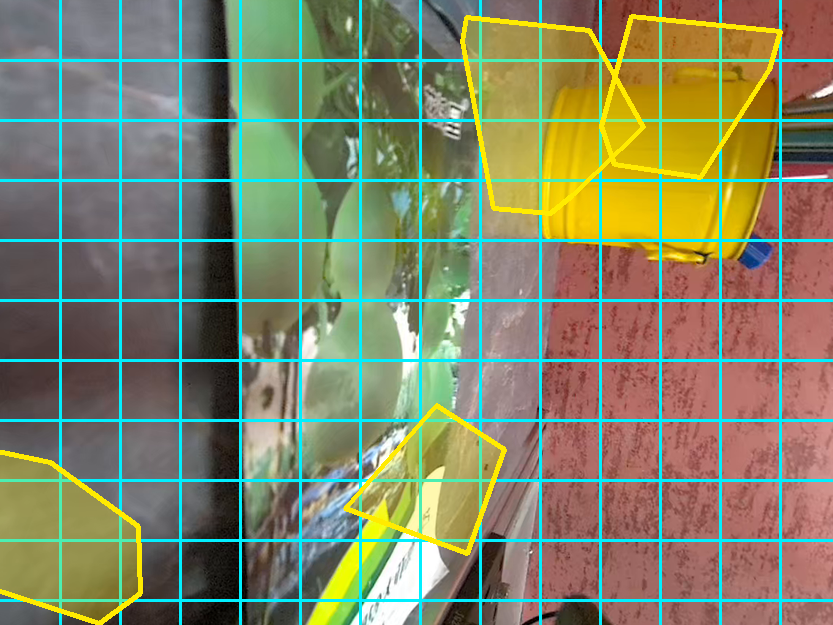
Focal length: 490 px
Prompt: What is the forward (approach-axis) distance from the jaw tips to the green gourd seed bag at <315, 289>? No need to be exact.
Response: ~0.03 m

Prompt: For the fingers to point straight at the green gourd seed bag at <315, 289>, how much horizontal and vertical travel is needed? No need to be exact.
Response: left by 0.02 m / up by 0.05 m

